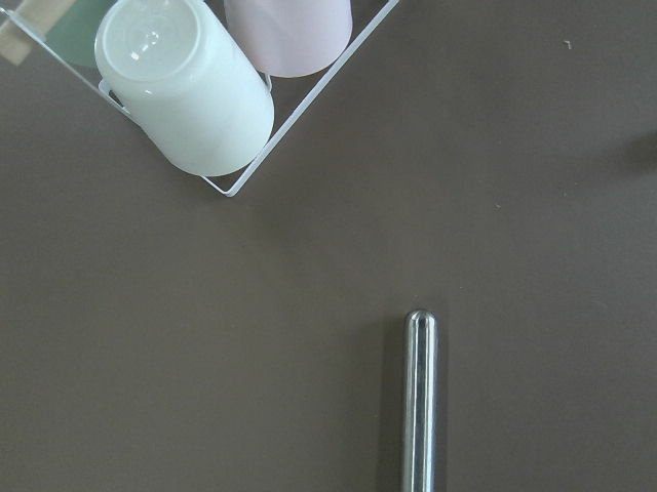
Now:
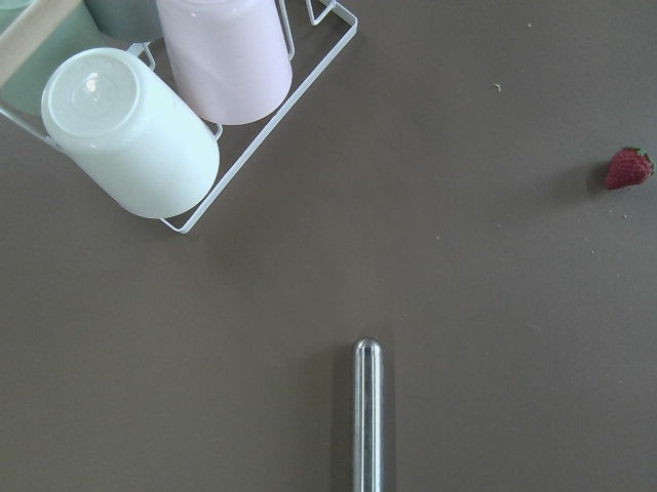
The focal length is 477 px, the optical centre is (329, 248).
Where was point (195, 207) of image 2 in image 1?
[245, 167]
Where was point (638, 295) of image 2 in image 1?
out of view
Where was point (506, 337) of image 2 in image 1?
[569, 313]
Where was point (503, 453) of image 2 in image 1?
[561, 433]
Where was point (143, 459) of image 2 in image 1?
[188, 426]
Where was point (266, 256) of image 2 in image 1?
[315, 222]
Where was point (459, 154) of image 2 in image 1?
[523, 116]
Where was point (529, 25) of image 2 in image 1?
out of view
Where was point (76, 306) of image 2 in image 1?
[121, 269]
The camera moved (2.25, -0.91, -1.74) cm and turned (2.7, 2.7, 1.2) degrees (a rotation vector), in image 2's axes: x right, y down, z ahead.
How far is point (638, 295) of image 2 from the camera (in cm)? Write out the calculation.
Same point in image 1: out of view, so can't triangulate
Depth ~ 38.3 cm
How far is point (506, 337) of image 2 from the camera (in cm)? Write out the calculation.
Same point in image 1: (569, 313)
Lens distortion: small
Corrected for the turn = (569, 313) rotated by (-2.7, -2.7, -1.2) degrees = (545, 330)
Shift in x = 545 - 506 = 39 px
Pixels from centre = 545 - 329 = 216 px
Depth = (focal length * move right - pixels from centre * move ahead) / shift = (477 * 2.25 - 216 * (-1.74)) / 39 = (1073.25 - (-375.84)) / 39 = 1449.09 / 39 = 37.2 cm
